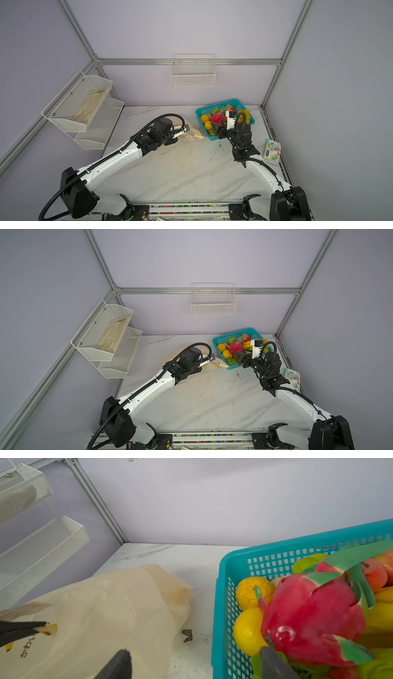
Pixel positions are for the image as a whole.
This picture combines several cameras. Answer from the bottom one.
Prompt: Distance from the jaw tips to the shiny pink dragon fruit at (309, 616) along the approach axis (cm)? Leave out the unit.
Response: 7.6

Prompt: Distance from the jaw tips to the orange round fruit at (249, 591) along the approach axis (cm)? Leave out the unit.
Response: 19.2

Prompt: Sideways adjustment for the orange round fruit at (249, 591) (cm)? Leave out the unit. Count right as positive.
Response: 9.8

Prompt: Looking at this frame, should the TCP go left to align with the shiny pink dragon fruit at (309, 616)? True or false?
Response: False.

